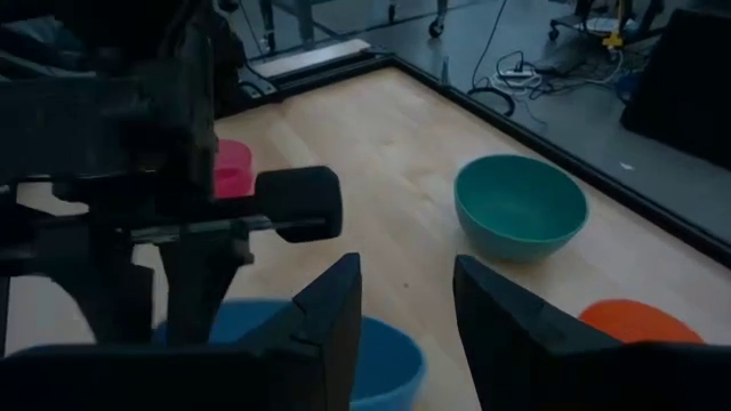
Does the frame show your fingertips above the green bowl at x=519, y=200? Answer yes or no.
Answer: No.
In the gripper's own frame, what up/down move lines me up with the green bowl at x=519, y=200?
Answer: 4.3 inches down.
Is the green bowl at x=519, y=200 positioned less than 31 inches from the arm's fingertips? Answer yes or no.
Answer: Yes.
